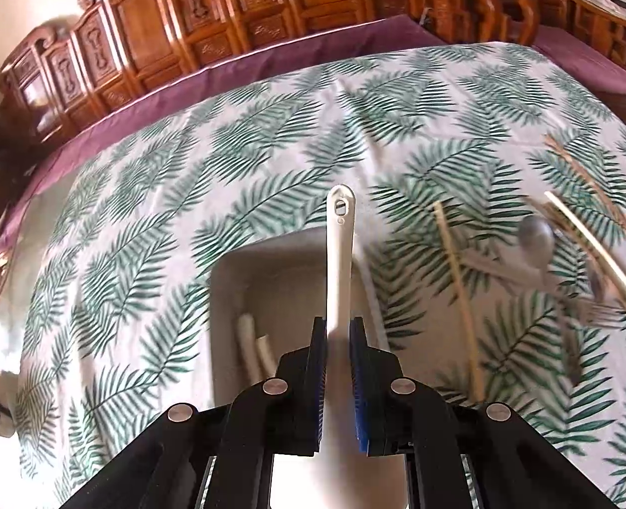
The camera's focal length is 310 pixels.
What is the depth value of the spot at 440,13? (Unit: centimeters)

69.1 centimeters.

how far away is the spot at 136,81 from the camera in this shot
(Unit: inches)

39.1 inches.

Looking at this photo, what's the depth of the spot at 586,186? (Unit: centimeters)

26.1 centimeters.

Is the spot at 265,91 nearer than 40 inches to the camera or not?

Yes.

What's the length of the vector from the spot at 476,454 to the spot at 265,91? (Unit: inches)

22.6 inches.

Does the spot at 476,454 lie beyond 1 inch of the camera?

Yes.

